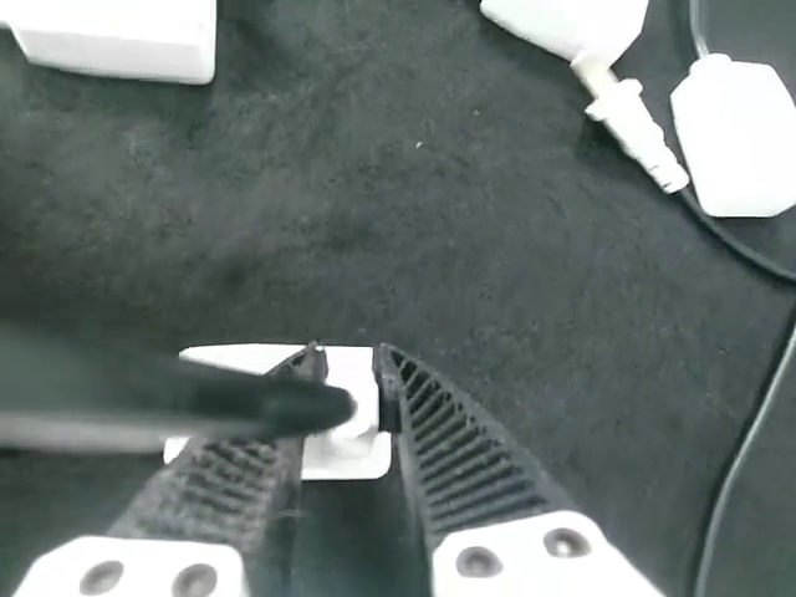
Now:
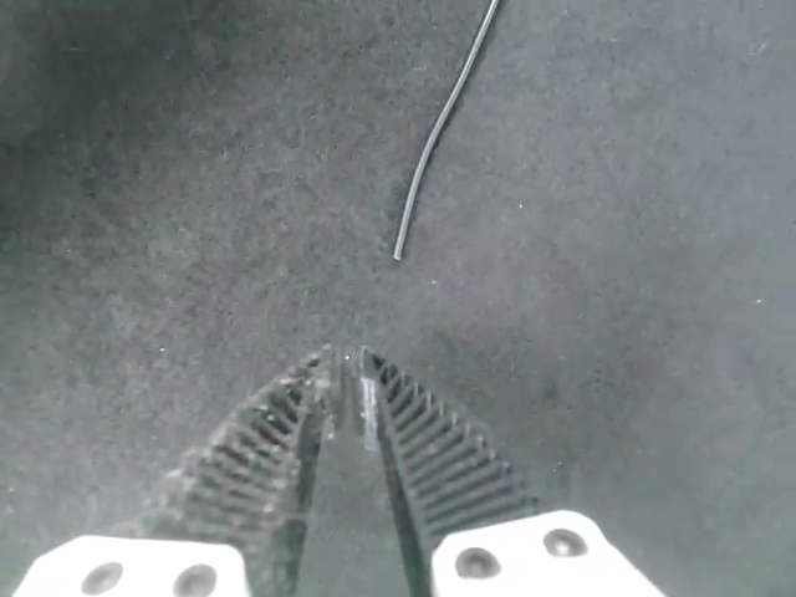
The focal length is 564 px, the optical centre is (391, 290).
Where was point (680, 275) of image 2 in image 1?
out of view
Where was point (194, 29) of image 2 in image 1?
[472, 325]
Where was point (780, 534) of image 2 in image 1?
out of view
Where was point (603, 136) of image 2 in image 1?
out of view
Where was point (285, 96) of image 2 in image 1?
[557, 409]
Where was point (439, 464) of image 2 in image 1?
moved
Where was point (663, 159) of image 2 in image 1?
out of view
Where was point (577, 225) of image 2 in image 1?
out of view
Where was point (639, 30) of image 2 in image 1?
out of view
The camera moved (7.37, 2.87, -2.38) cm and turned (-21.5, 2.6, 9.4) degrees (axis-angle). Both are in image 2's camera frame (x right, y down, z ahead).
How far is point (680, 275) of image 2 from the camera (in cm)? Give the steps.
Same point in image 1: out of view, so can't triangulate
Estimated depth ≈ 22.4 cm
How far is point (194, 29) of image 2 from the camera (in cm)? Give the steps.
Same point in image 1: (472, 325)
Lens distortion: small
Corrected for the turn = (472, 325) rotated by (21.5, -2.6, -9.4) degrees = (436, 96)
Disparity in x = 436 - 194 = 242 px
Pixels from centre = 436 - 391 = 45 px
Depth = (focal length · move right - pixels from centre · move ahead) / disparity = (564 · 7.37 - 45 · (-2.38)) / 242 = (4156.68 - (-107.1)) / 242 = 4263.78 / 242 = 17.6 cm
